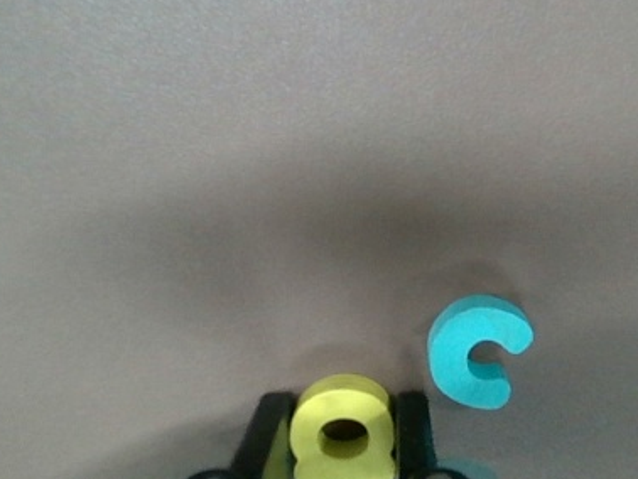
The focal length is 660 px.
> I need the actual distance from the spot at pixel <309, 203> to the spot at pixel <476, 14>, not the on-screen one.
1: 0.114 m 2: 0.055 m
2
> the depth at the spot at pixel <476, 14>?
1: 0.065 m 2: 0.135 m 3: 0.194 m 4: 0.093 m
2
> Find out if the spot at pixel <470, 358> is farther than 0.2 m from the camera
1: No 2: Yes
1
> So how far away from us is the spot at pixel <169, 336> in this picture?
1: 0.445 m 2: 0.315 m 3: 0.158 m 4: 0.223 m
3
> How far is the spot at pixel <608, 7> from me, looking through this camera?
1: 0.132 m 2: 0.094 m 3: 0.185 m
1
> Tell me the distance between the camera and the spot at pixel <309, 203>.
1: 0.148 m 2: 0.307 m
1
